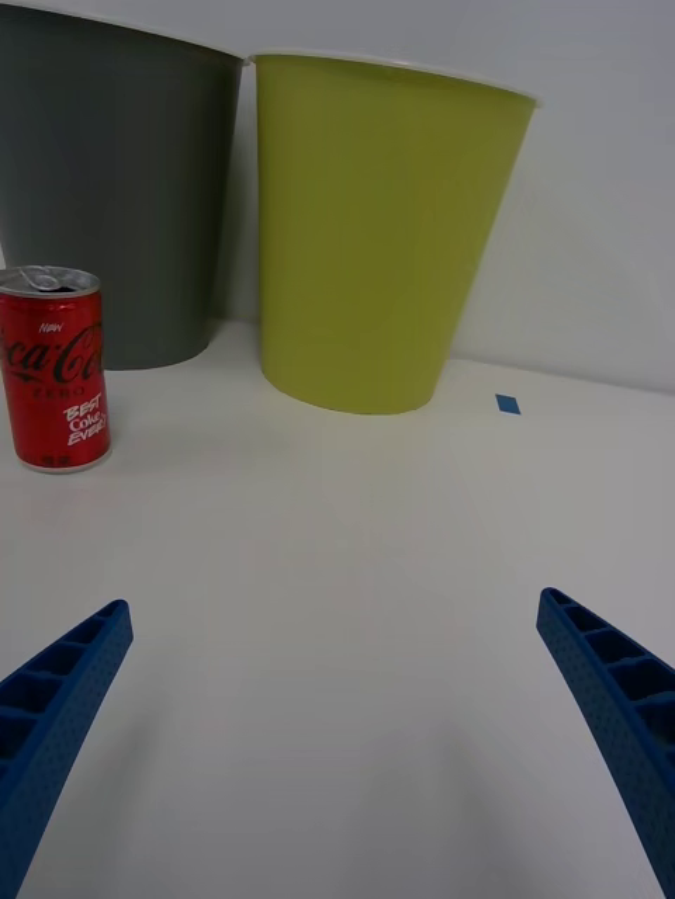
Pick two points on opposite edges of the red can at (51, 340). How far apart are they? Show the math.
True span ≈ 11.0 cm
Endpoints: (47, 268), (59, 471)
Span in the image = √((59 - 47)² + (471 - 268)²) = 203 px
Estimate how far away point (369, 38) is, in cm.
46.0
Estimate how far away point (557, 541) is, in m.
0.329
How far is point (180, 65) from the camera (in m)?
0.345
